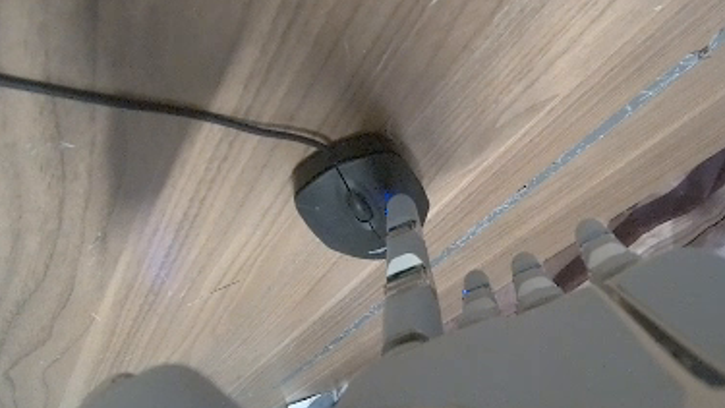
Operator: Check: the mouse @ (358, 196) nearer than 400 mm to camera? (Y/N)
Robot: Y
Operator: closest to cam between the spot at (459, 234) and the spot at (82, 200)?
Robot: the spot at (82, 200)
